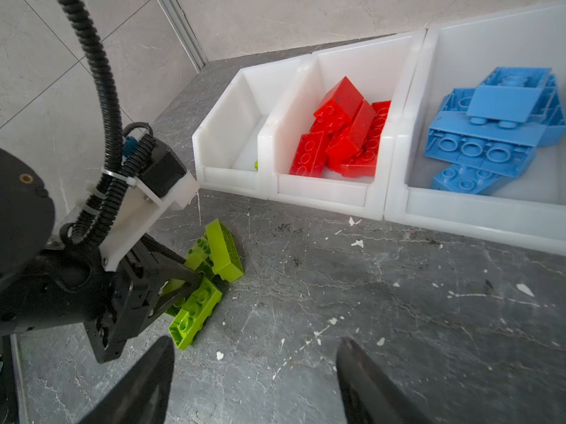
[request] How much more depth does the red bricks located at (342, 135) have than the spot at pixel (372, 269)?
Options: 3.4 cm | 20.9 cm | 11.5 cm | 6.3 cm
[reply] 3.4 cm
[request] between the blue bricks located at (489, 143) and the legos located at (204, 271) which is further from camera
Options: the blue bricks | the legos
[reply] the legos
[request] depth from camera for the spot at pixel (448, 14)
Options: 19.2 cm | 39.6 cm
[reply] 39.6 cm
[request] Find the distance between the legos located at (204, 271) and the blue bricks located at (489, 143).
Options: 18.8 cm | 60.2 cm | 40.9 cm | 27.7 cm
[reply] 27.7 cm
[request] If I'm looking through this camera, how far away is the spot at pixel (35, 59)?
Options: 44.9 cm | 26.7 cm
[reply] 44.9 cm
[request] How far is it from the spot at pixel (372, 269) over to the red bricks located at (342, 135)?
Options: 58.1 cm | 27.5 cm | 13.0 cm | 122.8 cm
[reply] 13.0 cm
